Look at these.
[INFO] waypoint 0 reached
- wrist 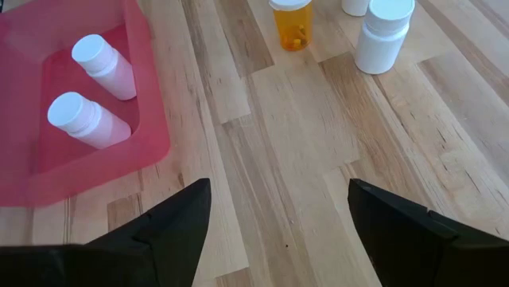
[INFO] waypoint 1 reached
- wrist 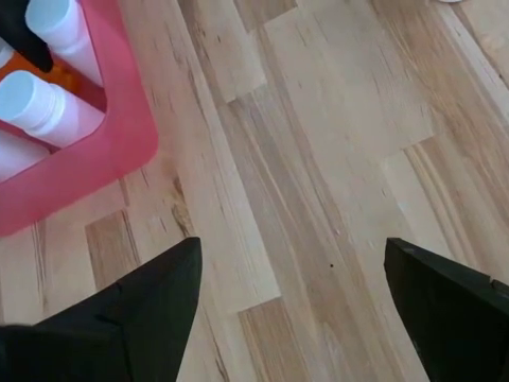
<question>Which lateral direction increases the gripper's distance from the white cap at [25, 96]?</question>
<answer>Right.</answer>
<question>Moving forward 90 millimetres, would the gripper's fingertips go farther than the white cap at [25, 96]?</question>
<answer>No.</answer>
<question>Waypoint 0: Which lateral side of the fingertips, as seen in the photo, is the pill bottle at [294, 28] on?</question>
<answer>Right.</answer>
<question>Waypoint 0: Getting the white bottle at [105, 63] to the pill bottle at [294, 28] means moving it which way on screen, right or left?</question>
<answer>Right.</answer>
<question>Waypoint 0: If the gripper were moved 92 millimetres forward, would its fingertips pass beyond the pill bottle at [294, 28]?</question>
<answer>No.</answer>
